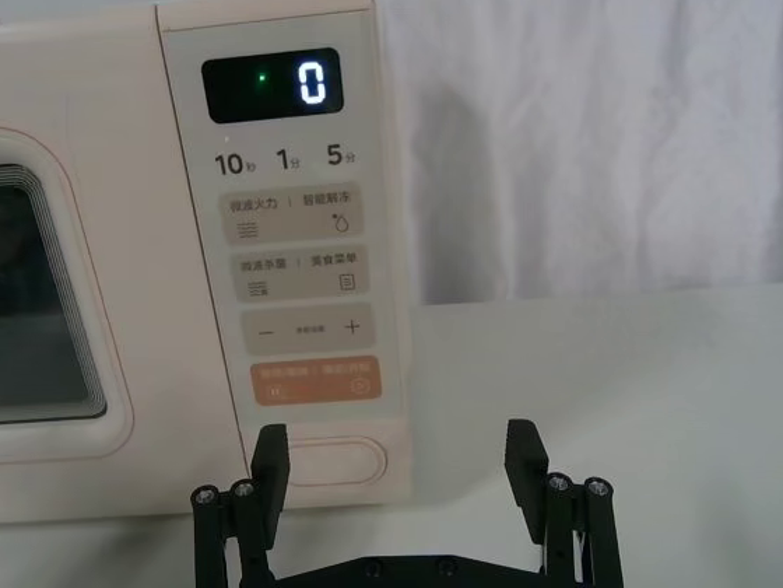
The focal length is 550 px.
Prompt: Tell me how long the button at (341, 325) is, end to end. (in centimeters) A rough figure will do. Just the number.
Response: 6

Prompt: distance camera the button at (341, 325)
(in centimeters) A rough figure will do. Just the number.
Response: 24

